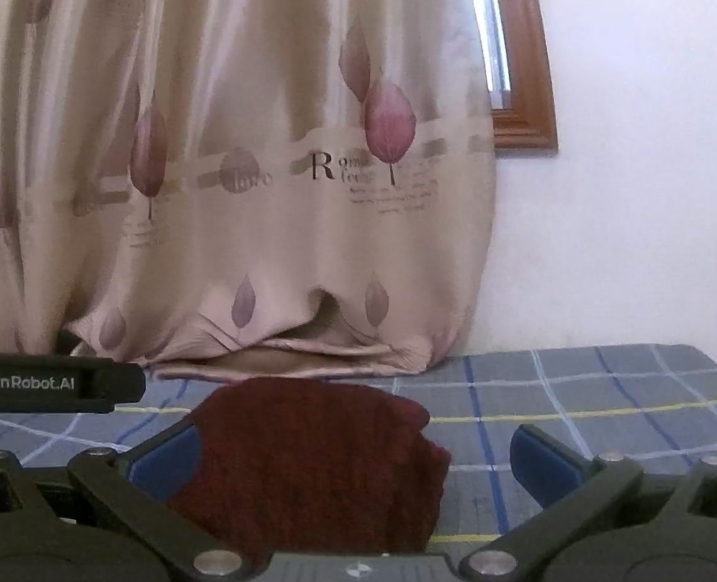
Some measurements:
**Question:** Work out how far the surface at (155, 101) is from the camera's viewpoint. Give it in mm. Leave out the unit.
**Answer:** 640

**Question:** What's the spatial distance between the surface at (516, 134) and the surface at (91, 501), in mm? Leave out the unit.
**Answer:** 724

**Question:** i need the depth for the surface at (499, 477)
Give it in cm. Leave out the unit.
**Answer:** 41.0

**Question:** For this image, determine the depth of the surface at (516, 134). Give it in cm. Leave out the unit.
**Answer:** 66.9

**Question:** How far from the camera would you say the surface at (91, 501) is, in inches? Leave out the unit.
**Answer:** 2.6

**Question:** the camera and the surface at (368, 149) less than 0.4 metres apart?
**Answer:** nope

